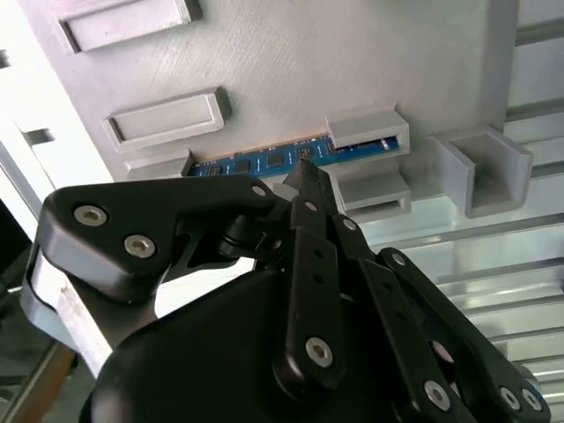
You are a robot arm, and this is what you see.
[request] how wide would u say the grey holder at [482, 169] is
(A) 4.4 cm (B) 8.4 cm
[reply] A
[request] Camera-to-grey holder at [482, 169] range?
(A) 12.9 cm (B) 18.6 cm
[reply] B
